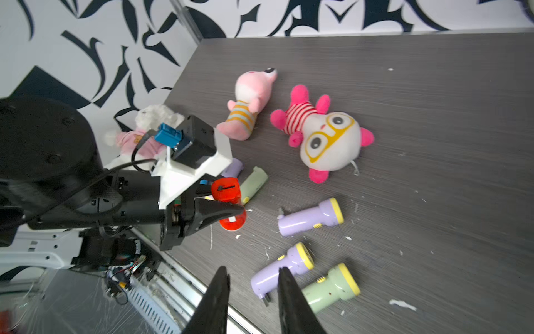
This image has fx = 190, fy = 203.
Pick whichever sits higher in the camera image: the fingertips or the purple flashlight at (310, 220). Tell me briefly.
In the camera image, the purple flashlight at (310, 220) appears higher than the fingertips.
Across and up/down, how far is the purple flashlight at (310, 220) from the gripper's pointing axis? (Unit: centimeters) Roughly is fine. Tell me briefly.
It's 10 cm to the right and 15 cm down.
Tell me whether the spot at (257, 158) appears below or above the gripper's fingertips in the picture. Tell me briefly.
In the picture, the spot at (257, 158) is above the gripper's fingertips.
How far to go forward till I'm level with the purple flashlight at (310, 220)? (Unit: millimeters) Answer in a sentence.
Counting only the direction the gripper points, the purple flashlight at (310, 220) is ahead of the jaw tips by 208 mm.
